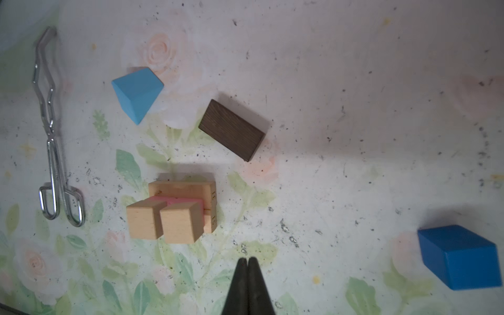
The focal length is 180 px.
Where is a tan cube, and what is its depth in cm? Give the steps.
Pixel: (142, 212)
Edge pixels: (126, 218), (160, 220)
Apparent size = √((160 - 126)² + (220 - 218)²) = 34 px
Actual size ≈ 3.3 cm
Distance = focal length × actual size / apparent size = 180 × 3.3 / 34 = 17.5 cm
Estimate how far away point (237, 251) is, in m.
0.198
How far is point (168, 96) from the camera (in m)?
0.193
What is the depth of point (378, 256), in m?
0.165
